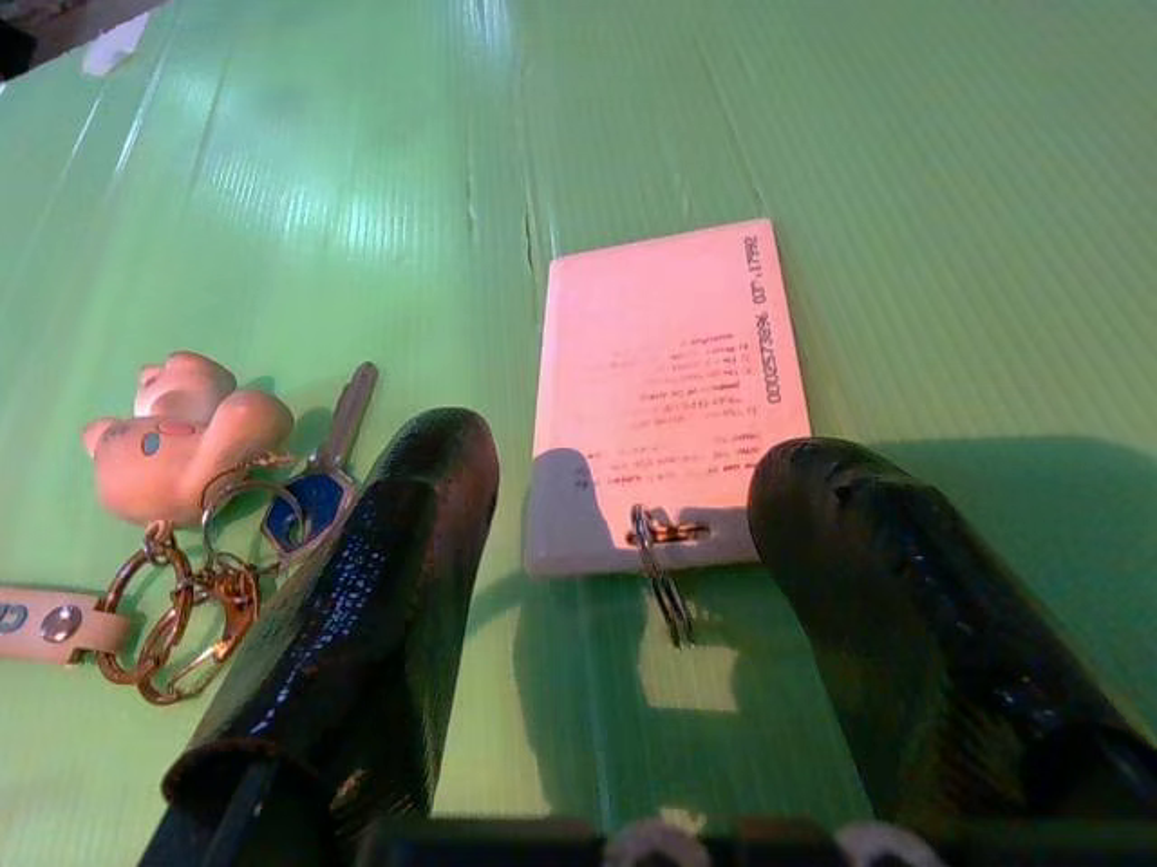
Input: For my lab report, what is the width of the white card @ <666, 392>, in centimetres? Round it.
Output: 5 cm.
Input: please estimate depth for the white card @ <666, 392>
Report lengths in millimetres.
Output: 134 mm.
